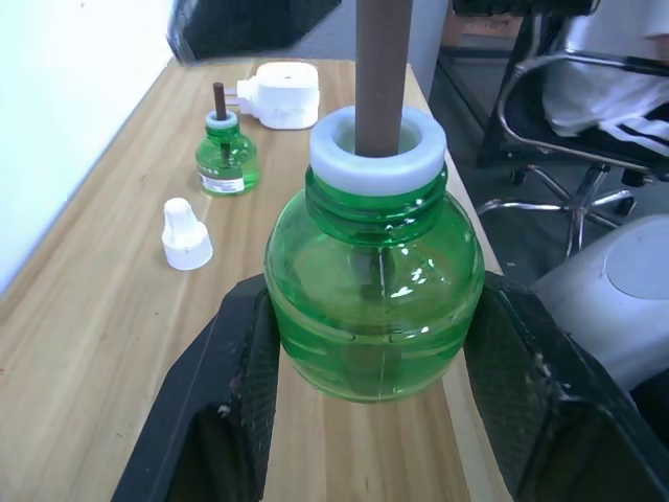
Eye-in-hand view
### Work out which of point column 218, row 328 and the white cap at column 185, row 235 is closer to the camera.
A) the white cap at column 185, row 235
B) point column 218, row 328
B

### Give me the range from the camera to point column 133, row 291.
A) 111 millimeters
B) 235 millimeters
B

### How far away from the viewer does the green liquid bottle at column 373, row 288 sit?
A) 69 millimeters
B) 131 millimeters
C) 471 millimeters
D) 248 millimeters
A

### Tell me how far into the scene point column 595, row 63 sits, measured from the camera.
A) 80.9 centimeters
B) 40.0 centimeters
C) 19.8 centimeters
A

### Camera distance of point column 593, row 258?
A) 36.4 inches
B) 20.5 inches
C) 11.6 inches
C

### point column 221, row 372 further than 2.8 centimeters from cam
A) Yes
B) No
A

